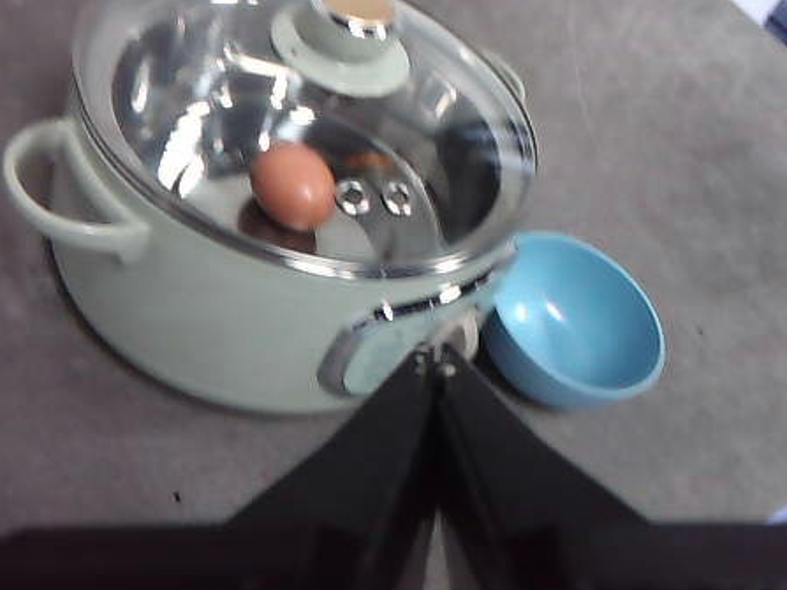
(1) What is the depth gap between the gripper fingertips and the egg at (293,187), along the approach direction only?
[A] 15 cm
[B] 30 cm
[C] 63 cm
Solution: [B] 30 cm
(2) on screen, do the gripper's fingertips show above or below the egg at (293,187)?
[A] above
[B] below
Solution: [B] below
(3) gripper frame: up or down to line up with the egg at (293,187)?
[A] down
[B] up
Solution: [A] down
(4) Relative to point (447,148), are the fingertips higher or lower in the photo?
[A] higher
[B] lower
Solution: [B] lower
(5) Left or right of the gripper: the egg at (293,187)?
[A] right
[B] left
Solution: [B] left
